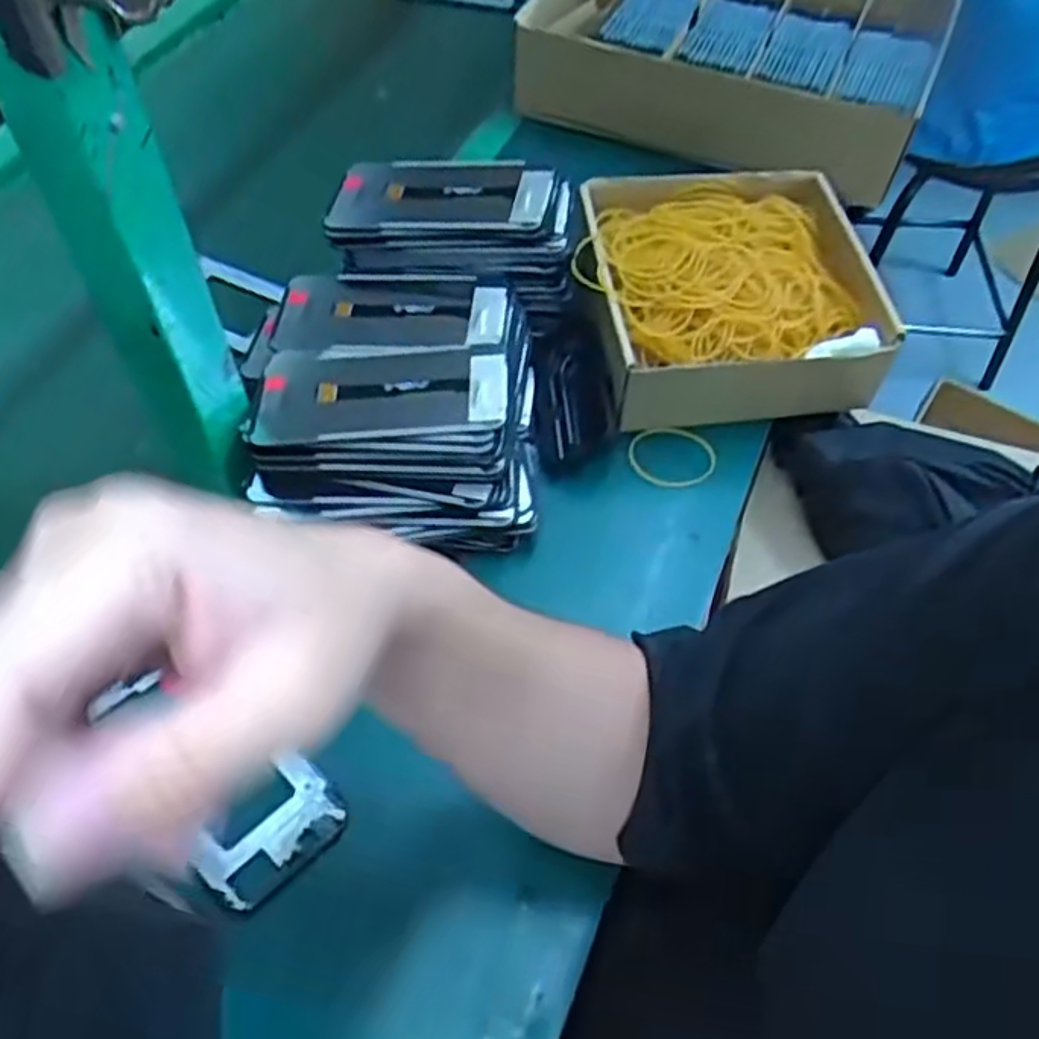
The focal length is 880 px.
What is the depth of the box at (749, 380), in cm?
63.8
